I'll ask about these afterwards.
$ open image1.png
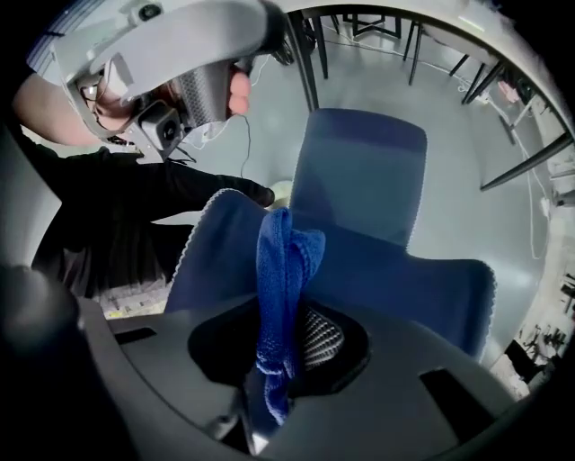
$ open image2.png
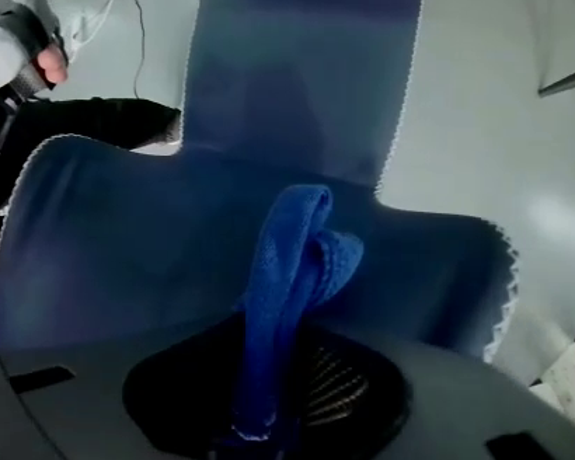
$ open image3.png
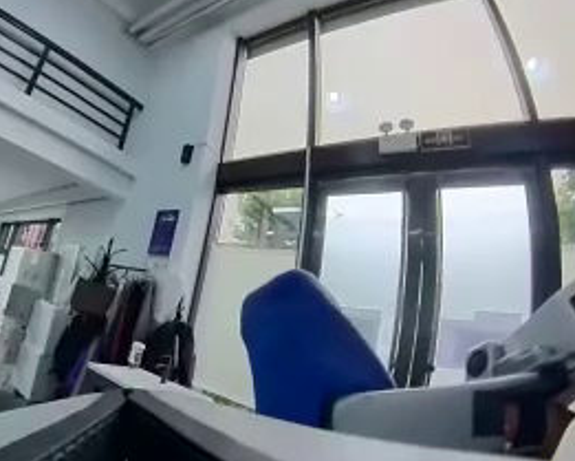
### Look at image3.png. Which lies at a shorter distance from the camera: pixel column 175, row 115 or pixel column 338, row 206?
pixel column 338, row 206

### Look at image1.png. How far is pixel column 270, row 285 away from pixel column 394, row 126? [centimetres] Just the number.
50.9

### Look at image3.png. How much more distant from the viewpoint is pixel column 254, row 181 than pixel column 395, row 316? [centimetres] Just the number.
77.0

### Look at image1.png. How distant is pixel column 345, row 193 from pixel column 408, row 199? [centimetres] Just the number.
18.8

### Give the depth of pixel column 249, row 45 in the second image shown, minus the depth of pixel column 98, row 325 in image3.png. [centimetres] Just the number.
-207.3

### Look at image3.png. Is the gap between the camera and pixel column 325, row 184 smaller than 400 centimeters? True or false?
True

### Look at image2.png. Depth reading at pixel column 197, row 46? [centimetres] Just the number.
27.9

